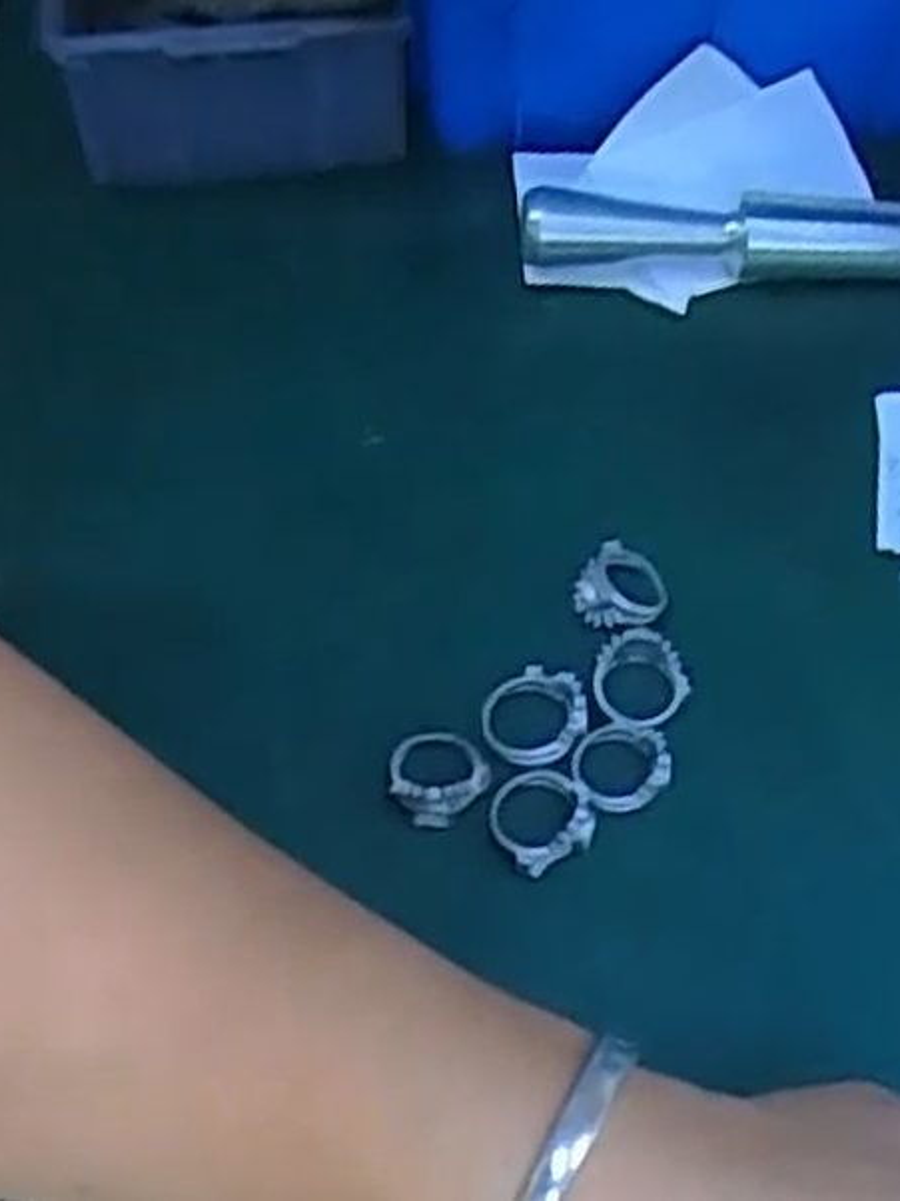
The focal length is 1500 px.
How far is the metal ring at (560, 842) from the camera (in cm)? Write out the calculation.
Endpoints: (497, 844), (581, 790)
Actual span ≈ 2.2 cm
Span in pixels = √((581 − 497)² + (844 − 790)²) = 100 px
Distance from the camera = focal length × actual span ÷ span in pixels = 1500 × 2.2 ÷ 100 = 33.0 cm
